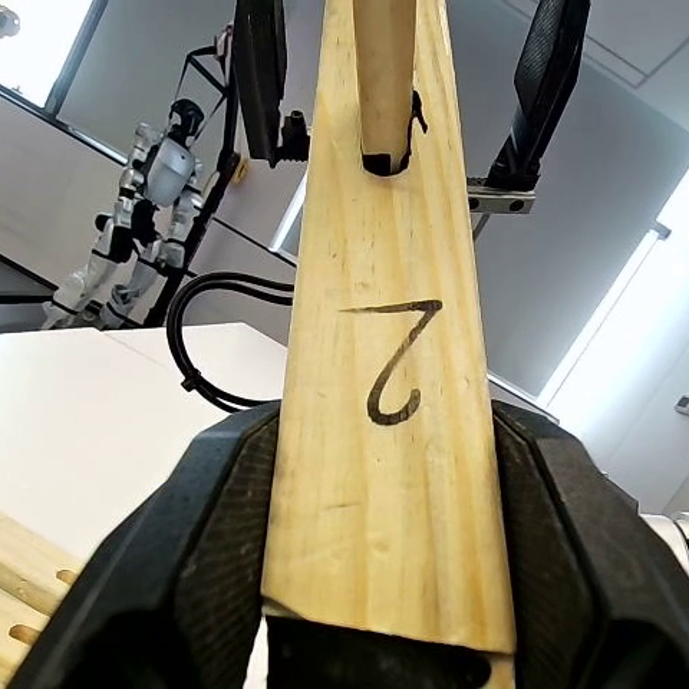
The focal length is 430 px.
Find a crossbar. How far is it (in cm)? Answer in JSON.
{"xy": [383, 85], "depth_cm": 10.0}
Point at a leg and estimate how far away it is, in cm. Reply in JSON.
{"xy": [386, 431], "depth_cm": 8.1}
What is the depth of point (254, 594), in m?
0.071
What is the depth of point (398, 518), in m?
0.073
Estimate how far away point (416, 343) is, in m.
0.089
